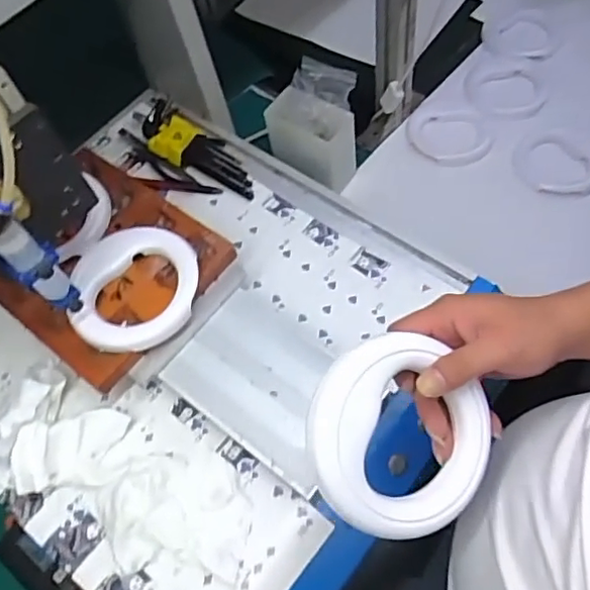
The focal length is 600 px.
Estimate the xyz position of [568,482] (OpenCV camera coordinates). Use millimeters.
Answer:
(178, 122, 389)

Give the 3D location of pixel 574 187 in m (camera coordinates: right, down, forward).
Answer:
(0.405, -0.156, 0.848)

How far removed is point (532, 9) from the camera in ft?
3.36

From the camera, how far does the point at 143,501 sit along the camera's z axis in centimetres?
56.4

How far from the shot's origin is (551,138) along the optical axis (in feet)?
2.94

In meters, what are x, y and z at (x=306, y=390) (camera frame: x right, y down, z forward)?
(0.011, 0.089, 0.568)

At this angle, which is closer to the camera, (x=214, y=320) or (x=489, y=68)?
(x=214, y=320)

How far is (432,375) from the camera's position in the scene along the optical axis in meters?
0.40

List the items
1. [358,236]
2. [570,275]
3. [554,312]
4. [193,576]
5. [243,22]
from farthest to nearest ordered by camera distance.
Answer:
[243,22] > [570,275] > [358,236] > [193,576] > [554,312]

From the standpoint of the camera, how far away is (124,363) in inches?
23.32

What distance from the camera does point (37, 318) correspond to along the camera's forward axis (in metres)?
0.60

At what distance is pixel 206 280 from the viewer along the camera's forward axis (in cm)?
61.9

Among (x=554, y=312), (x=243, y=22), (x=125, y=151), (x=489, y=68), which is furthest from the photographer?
(x=243, y=22)

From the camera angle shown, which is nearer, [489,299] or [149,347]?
[489,299]

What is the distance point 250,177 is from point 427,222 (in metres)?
0.31

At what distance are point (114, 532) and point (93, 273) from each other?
24.9 cm

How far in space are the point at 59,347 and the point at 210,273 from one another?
160 millimetres

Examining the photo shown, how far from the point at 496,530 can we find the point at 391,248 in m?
0.32

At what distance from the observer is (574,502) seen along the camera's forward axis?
37.8 centimetres

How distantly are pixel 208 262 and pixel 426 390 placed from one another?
29.7 centimetres

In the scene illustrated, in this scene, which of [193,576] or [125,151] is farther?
[125,151]

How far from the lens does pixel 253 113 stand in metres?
1.03

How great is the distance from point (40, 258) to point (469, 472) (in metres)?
0.37
